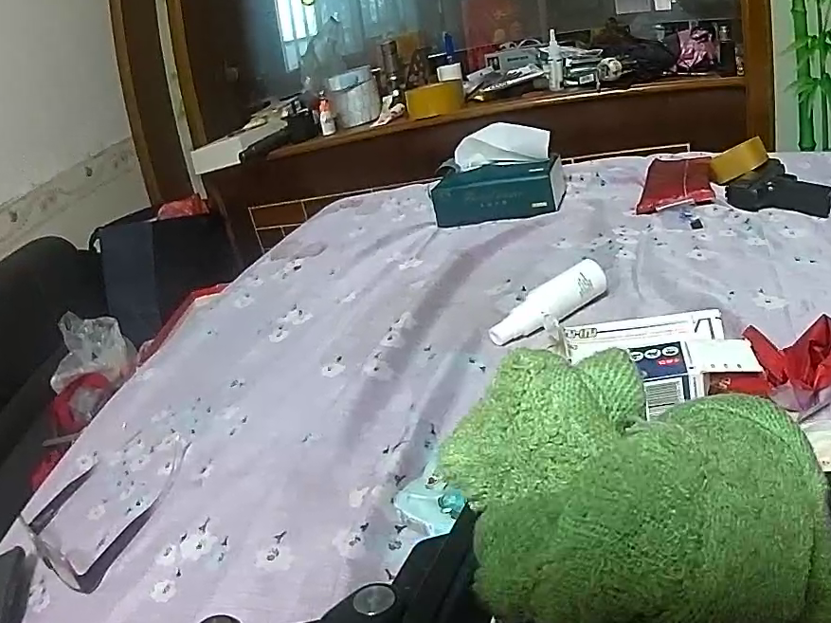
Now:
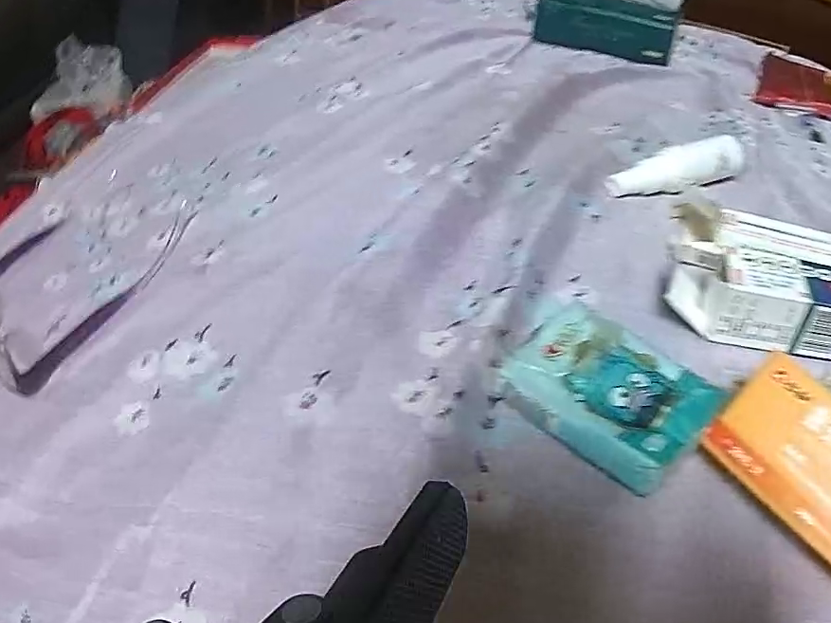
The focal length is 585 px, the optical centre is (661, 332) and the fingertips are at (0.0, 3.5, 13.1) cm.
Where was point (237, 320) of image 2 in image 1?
[226, 512]
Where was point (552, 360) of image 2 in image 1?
[431, 488]
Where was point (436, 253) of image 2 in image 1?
[356, 431]
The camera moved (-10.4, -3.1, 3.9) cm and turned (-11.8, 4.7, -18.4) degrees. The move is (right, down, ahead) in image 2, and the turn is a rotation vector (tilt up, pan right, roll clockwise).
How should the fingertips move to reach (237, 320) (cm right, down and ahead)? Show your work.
Match in image 1: (226, 512)
Lens distortion: too large to triangulate
Depth by eye ≈ 21.5 cm
Right of the camera ≈ -19.3 cm
Down from the camera ≈ -0.6 cm
Offset = (right, down, depth) - fingertips = (-19.3, -0.6, 21.5) - (0.0, 3.5, 13.1) = (-19.3, -4.1, 8.4) cm
Between the fingers? no
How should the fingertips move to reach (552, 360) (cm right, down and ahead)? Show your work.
Match in image 1: (431, 488)
Lens distortion: too large to triangulate
Depth by eye ≈ 22.5 cm
Right of the camera = (x - centre x) * depth / focal length = (552 - 661) * 22.5 / 585 = -4.2 cm
Down from the camera = (y - centre y) * depth / focal length = (360 - 332) * 22.5 / 585 = 1.1 cm
Offset = (right, down, depth) - fingertips = (-4.2, 1.1, 22.5) - (0.0, 3.5, 13.1) = (-4.2, -2.4, 9.4) cm
Between the fingers? no
